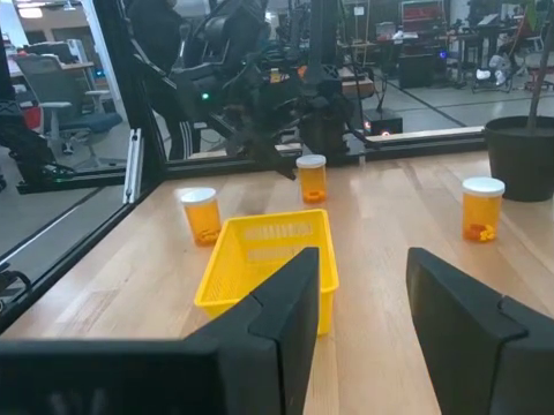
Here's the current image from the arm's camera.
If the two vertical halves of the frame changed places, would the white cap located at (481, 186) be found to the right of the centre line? no
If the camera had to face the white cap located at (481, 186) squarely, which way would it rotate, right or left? right
